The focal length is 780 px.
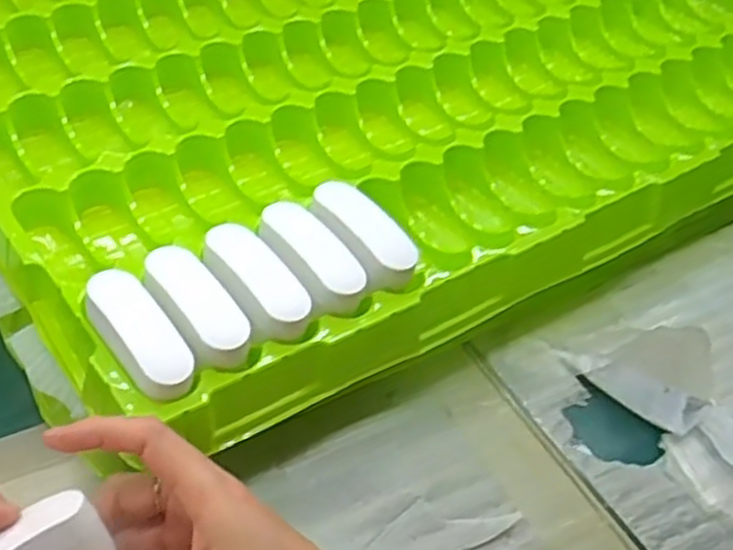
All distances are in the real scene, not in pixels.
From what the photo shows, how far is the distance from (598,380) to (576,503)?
78 mm

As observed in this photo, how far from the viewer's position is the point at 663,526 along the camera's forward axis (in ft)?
1.271

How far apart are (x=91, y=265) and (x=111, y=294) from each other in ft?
0.215

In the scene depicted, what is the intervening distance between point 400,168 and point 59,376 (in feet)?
0.692

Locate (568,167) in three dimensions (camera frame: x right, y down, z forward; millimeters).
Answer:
(114, -60, 508)

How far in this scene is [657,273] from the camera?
0.517 m

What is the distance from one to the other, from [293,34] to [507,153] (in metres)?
0.161

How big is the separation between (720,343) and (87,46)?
0.426m

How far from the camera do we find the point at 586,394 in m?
0.435

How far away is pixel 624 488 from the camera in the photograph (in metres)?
0.398

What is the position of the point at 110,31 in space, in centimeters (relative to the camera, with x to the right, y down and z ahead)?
(-17.0, -15.8, 50.8)

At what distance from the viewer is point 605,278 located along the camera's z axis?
0.502 m

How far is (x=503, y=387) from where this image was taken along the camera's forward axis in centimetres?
43.0

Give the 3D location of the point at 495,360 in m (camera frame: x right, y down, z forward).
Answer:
(0.066, 0.049, 0.442)

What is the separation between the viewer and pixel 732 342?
1.639ft

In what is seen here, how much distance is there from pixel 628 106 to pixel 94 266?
35.3 centimetres

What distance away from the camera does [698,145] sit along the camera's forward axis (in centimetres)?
51.4

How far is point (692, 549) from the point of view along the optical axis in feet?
1.247
